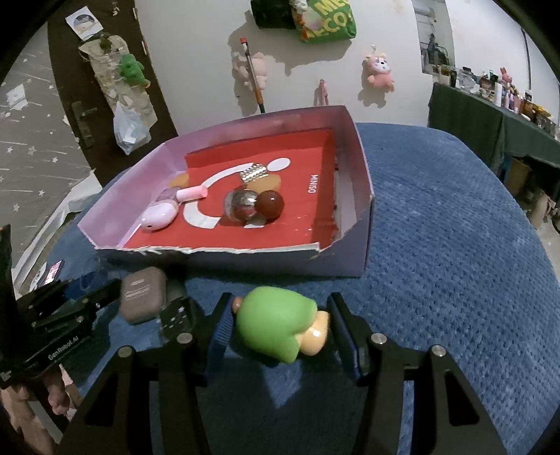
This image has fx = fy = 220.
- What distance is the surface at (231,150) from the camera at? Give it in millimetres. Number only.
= 312
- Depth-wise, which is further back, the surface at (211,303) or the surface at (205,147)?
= surface at (205,147)
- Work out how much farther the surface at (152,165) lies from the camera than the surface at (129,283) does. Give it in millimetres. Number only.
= 141
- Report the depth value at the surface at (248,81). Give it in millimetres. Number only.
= 979
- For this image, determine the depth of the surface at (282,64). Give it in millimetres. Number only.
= 957
